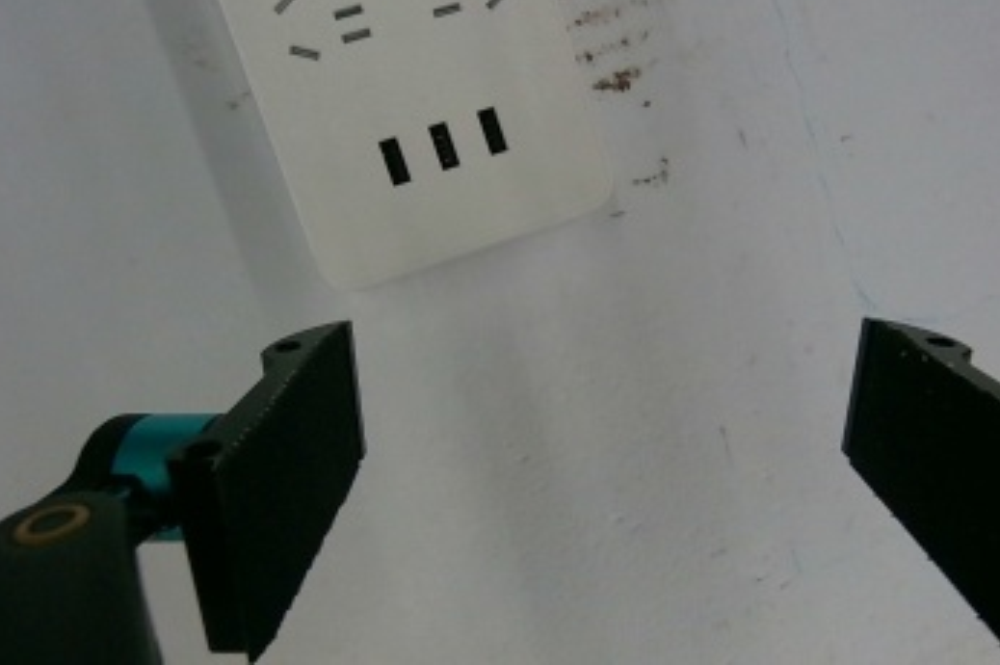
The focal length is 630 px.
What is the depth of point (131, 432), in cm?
7.7
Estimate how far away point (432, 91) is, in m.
0.167
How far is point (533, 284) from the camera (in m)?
0.202
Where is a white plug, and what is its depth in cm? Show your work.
Pixel: (420, 93)
Edges: (270, 135), (567, 36)
Size in pixels = sqrt((567 - 270)^2 + (135 - 36)^2) = 313 px
Actual size ≈ 8.3 cm
Depth = focal length * actual size / size in pixels = 630 * 8.3 / 313 = 16.7 cm
